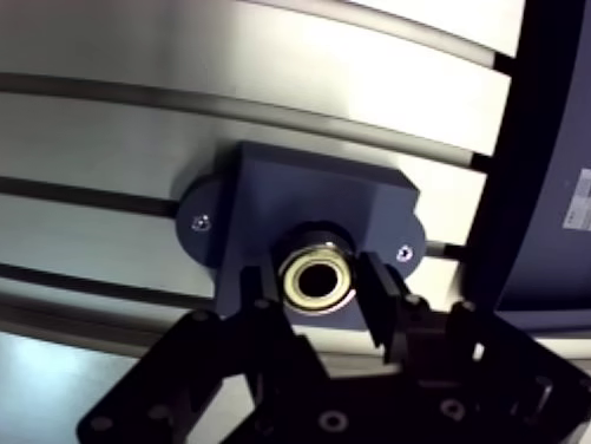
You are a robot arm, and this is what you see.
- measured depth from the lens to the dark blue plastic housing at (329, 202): 180 millimeters
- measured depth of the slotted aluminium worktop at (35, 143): 174 millimeters
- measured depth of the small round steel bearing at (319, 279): 183 millimeters
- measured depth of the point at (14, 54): 155 millimeters
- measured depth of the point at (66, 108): 170 millimeters
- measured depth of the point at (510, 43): 183 millimeters
